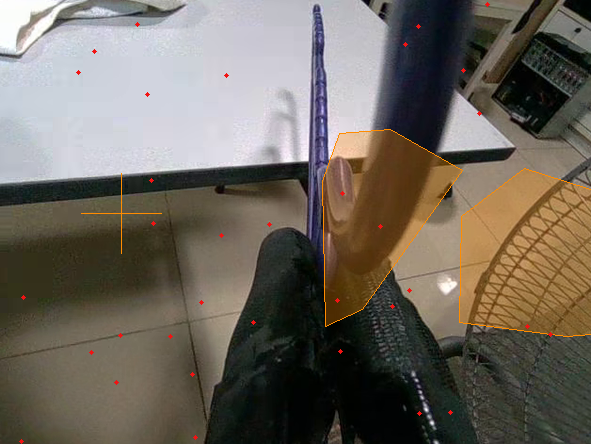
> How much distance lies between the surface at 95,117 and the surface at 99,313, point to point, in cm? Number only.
76.2
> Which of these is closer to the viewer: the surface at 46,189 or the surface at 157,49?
surface at 46,189
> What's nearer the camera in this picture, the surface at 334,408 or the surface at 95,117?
surface at 334,408
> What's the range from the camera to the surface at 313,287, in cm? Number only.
7.0
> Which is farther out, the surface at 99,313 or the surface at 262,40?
surface at 99,313
